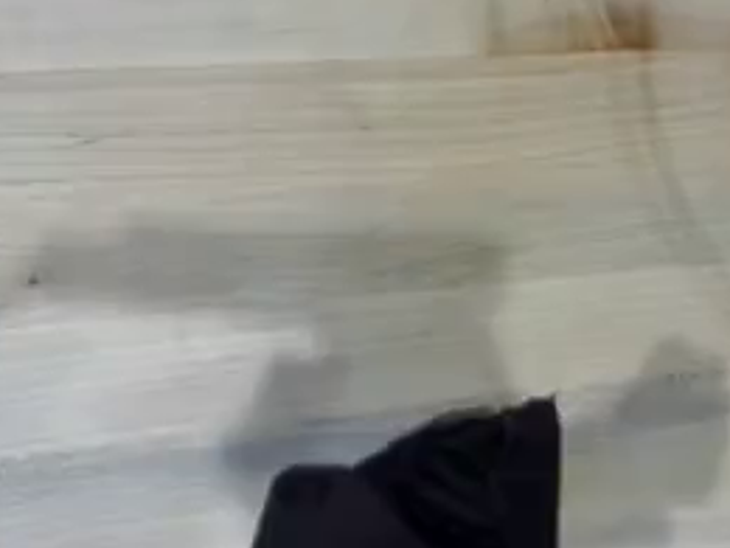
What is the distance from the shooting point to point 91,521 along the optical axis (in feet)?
1.317

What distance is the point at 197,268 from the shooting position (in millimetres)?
408

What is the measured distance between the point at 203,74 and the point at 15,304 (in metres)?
0.109

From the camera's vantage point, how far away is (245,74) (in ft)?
1.350

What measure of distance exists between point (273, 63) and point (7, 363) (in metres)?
0.148

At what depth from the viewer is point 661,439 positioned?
16.47 inches

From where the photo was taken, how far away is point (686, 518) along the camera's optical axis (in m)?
0.418

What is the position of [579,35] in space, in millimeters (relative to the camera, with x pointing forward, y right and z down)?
(422, 89, -99)

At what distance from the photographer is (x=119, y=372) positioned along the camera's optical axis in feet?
1.326

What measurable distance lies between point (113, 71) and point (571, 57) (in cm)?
17.6

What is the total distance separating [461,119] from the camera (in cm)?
41.7

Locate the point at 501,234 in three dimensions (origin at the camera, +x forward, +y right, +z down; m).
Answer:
(0.417, 0.056, -0.016)

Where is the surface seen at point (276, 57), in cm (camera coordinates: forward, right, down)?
(41.2, -3.2, -8.2)

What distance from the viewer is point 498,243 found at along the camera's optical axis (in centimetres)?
41.6

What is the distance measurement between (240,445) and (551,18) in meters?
0.212

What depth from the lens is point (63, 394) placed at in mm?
402

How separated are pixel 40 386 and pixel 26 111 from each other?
0.328 ft

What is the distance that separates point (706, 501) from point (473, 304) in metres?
0.133
